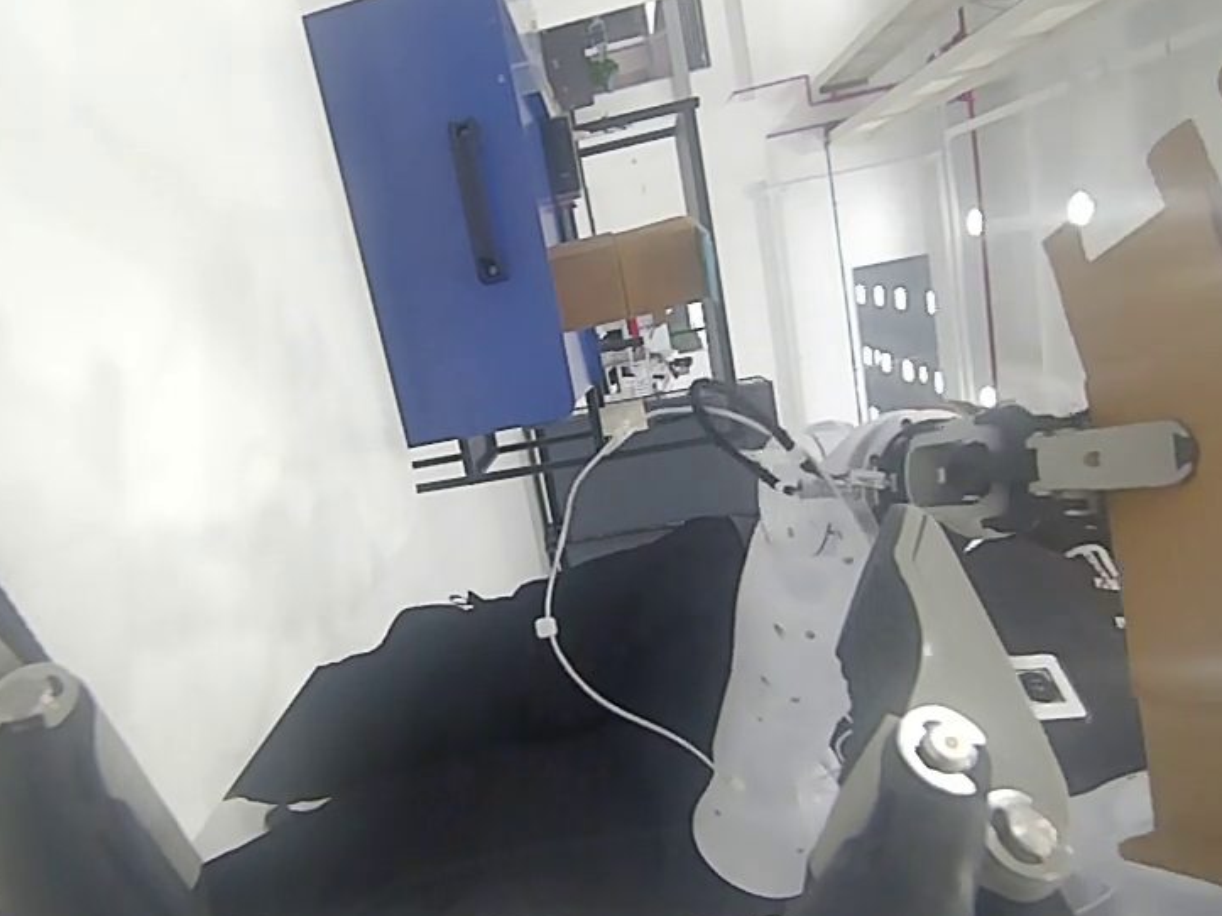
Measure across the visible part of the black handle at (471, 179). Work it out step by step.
Real size ≈ 13.7 cm
Edge pixels: (460, 122), (493, 283)
Size in the image = √((493 - 460)² + (283 - 122)²) = 164 px
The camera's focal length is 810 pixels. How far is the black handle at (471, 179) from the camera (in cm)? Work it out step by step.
Distance = focal length × real size / size in the image = 810 × 13.7 / 164 = 67.7 cm
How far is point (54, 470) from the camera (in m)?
0.293
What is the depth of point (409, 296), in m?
0.713
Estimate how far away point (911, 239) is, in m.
6.979
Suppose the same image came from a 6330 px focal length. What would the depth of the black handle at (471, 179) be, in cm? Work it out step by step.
Distance = focal length × real size / size in the image = 6330 × 13.7 / 164 = 528.8 cm
